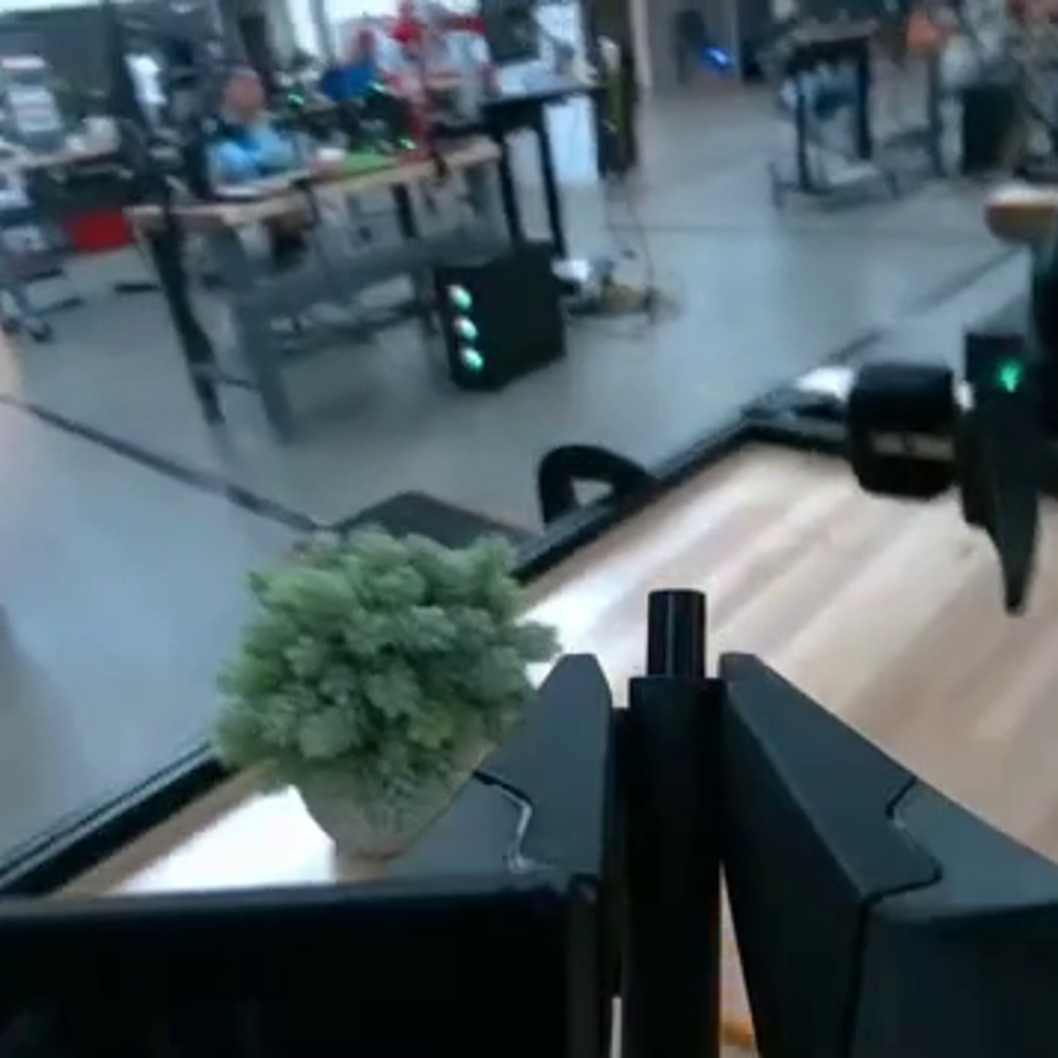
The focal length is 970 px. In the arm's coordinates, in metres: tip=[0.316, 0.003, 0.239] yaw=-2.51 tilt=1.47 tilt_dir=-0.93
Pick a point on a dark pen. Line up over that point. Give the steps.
Dark pen: at (670, 803)
Spot straight below the gripper: (692, 710)
Error right in the picture ≈ -0.003 m
Error up in the picture ≈ -0.016 m
Picture right, in the arm's axes = (cos(yaw), sin(yaw)) = (cos(-2.51), sin(-2.51)) = (-0.807, -0.590)
Picture up, in the arm's axes = (-sin(yaw), cos(yaw)) = (0.590, -0.807)
Move = error right × picture right + error up × picture up = -0.003 × (-0.807, -0.590) + (-0.016) × (0.590, -0.807) = (-0.007, 0.015) m
New position = tip + move = (0.316, 0.003) + (-0.007, 0.015) = (0.309, 0.018) m
Distance to move = √((-0.007)² + 0.015²) = 0.017 m
Lined up to begin with (within 0.02 m)? 0.017 < 0.02, so yes
